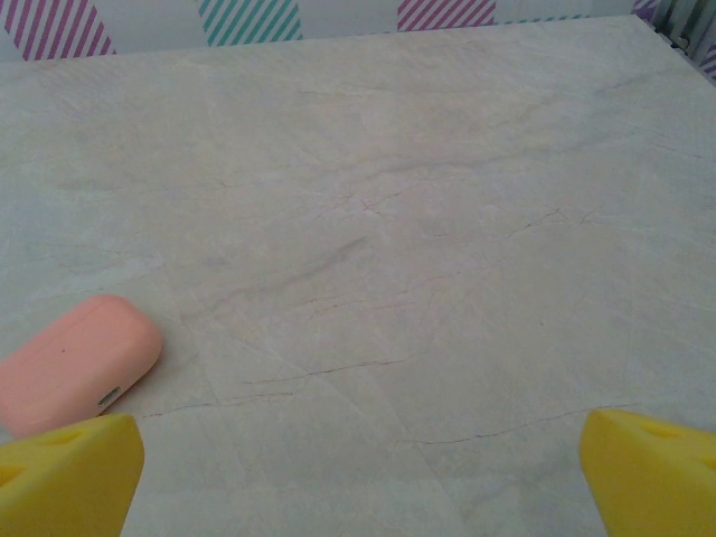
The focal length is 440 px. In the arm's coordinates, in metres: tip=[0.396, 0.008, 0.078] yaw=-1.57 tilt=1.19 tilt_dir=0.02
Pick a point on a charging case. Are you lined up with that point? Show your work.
Charging case: at (73, 369)
Going straight down, the gripper lands at: (369, 514)
Offset right in the image: about -0.109 m
Offset up in the image: about 0.045 m
Image right, in the arm's axes = (cos(yaw), sin(yaw)) = (cos(-1.57), sin(-1.57)) = (0.001, -1.000)
Image up, in the arm's axes = (-sin(yaw), cos(yaw)) = (1.000, 0.001)
Move = offset right * image right + offset up * image up = -0.109 * (0.001, -1.000) + 0.045 * (1.000, 0.001) = (0.045, 0.109) m
Target = tip + move = (0.396, 0.008) + (0.045, 0.109) = (0.441, 0.117) m
Distance to move = sqrt(0.045^2 + 0.109^2) = 0.118 m
Lined up (within 0.02 m)? 0.118 >= 0.02, so no
